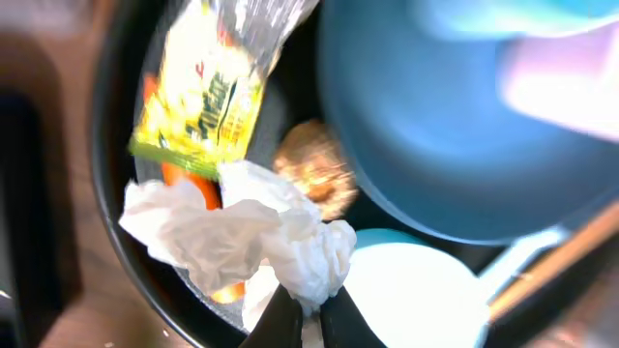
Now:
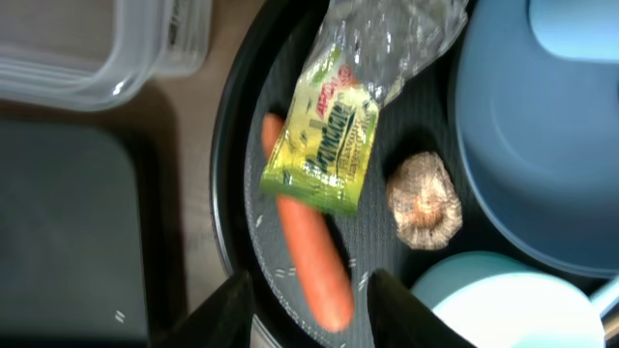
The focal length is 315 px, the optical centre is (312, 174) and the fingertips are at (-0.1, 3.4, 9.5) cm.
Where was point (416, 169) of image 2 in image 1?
[302, 139]
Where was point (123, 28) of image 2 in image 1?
out of view
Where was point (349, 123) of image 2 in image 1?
[232, 88]
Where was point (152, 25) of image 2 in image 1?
out of view
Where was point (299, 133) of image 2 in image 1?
[176, 97]
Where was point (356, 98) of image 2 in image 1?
[237, 61]
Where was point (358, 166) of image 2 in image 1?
[243, 133]
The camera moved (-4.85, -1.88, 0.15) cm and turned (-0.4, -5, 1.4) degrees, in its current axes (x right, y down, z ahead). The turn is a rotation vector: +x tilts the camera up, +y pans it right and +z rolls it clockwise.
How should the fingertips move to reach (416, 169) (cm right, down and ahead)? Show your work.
Same point in image 1: (302, 139)
Lens distortion: small
Corrected for the turn = (302, 139) rotated by (0.4, 5, -1.4) degrees = (329, 137)
Disparity in x = 329 - 416 = -87 px
Pixels from centre = 329 - 312 = 17 px
Depth = (focal length * move right - pixels from centre * move ahead) / disparity = (315 * (-4.85) - 17 * 0.15) / (-87) = (-1527.75 - 2.55) / (-87) = -1530.3 / (-87) = 17.6 cm
Right of the camera = (x - centre x) * depth / focal length = (416 - 312) * 17.6 / 315 = 5.8 cm
Down from the camera = (y - centre y) * depth / focal length = (169 - 174) * 17.6 / 315 = -0.3 cm
Offset = (right, down, depth) - fingertips = (5.8, -0.3, 17.6) - (-0.1, 3.4, 9.5) = (5.9, -3.7, 8.1) cm
Between the fingers? no
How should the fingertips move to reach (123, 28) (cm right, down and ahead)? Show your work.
Same point in image 1: out of view, so can't triangulate
Depth ~ 9.0 cm
Right of the camera = (x - centre x) * depth / focal length = (123 - 312) * 9.0 / 315 = -5.4 cm
Down from the camera = (y - centre y) * depth / focal length = (28 - 174) * 9.0 / 315 = -4.2 cm
Offset = (right, down, depth) - fingertips = (-5.4, -4.2, 9.0) - (-0.1, 3.4, 9.5) = (-5.3, -7.6, -0.5) cm
Between the fingers? no
